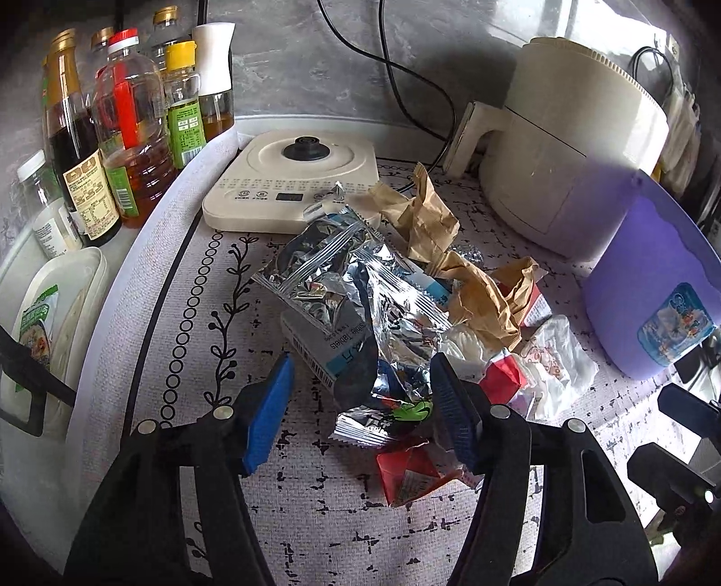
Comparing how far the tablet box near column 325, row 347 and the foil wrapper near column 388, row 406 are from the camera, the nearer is the foil wrapper.
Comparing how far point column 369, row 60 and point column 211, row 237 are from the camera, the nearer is point column 211, row 237.
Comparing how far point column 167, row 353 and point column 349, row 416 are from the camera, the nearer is point column 349, row 416.
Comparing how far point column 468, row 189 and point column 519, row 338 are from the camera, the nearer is point column 519, row 338.
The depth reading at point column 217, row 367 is 15.7 cm.
